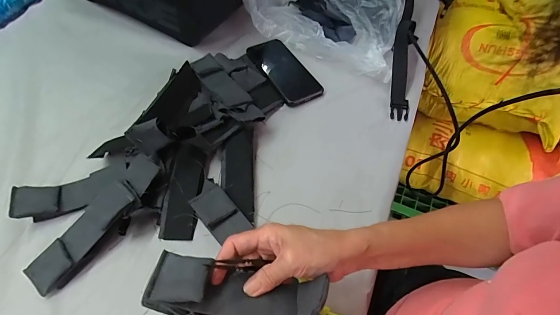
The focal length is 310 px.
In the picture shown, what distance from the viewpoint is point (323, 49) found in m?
0.581

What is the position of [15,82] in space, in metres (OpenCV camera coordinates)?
(-0.489, -0.139, 0.566)

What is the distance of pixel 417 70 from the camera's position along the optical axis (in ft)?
1.861

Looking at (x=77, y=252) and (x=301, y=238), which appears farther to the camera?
(x=77, y=252)

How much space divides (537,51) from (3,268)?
109.2 centimetres

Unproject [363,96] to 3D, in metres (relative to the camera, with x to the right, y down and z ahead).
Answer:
(0.150, -0.110, 0.551)

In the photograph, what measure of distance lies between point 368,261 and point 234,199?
0.193 m

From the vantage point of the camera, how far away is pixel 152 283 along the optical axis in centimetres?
27.3

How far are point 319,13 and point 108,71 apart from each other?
41.9 cm

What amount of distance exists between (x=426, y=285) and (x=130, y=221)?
390mm

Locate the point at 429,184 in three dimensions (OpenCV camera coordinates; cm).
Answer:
(48.3, 8.7, 99.3)

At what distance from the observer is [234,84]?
51.0 cm

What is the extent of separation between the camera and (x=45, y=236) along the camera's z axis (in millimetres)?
406

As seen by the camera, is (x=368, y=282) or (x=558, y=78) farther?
(x=558, y=78)

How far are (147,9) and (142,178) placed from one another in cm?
35.8

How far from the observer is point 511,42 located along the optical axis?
74.5cm

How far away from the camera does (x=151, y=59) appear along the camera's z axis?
597mm

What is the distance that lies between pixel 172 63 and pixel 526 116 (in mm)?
869

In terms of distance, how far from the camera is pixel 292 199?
445mm

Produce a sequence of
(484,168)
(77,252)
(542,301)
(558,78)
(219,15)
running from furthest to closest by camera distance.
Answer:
(484,168) > (558,78) > (219,15) > (77,252) > (542,301)

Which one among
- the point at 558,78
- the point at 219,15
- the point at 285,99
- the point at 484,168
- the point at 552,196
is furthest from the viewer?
the point at 484,168

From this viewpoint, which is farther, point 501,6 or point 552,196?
point 501,6

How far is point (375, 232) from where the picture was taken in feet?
1.033
